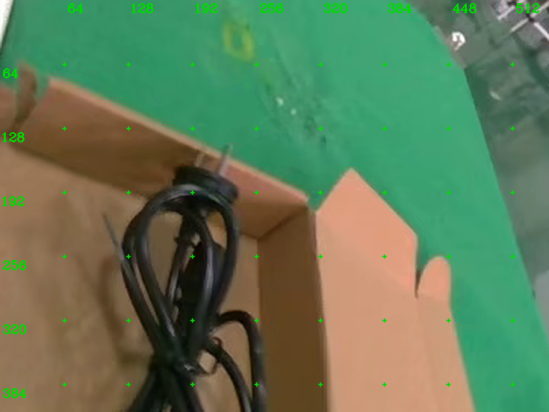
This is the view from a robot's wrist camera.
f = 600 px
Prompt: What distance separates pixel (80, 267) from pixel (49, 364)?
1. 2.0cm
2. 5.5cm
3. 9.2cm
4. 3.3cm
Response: 2. 5.5cm

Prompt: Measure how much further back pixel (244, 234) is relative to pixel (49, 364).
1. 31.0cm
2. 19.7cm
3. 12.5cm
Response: 3. 12.5cm

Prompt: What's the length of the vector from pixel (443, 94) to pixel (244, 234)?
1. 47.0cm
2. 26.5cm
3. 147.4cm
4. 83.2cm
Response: 1. 47.0cm

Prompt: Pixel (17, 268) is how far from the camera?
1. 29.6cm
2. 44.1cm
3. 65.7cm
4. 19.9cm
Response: 1. 29.6cm

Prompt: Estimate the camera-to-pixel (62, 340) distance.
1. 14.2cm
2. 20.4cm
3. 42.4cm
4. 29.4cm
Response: 4. 29.4cm

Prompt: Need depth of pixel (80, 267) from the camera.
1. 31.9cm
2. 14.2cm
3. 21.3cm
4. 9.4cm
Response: 1. 31.9cm

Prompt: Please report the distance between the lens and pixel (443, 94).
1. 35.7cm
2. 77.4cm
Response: 2. 77.4cm

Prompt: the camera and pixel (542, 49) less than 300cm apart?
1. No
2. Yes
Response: 1. No

